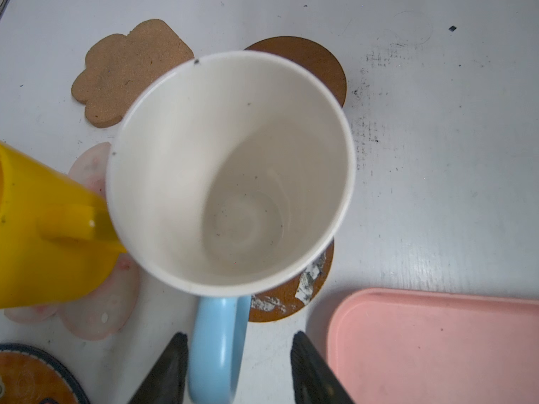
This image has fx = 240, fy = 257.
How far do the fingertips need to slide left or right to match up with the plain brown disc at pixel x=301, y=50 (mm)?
58 millimetres to the right

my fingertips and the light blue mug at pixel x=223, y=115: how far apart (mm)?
approximately 89 millimetres

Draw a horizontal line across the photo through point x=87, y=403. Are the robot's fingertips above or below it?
above

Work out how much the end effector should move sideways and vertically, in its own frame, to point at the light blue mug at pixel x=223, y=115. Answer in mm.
6 millimetres to the left / 74 millimetres up

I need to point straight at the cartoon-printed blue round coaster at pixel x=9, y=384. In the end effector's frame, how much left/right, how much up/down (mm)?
168 millimetres to the left / 100 millimetres down

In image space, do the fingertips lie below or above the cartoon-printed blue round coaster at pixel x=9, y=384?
above

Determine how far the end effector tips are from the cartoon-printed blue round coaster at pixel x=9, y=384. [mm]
approximately 199 millimetres

